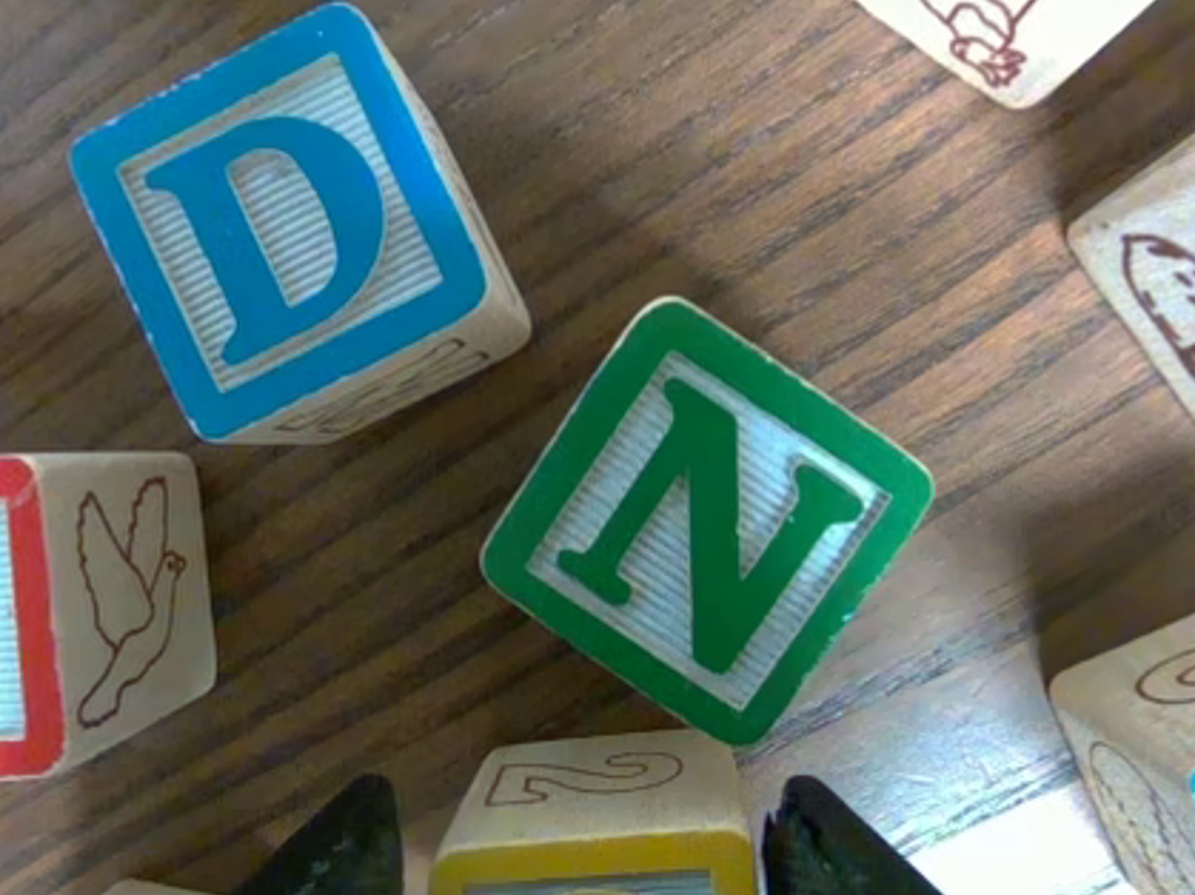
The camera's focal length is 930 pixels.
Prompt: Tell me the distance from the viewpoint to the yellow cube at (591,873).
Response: 8.0cm

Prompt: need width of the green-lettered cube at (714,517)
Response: 2.9cm

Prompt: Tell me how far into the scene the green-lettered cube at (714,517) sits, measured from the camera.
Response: 7.9cm

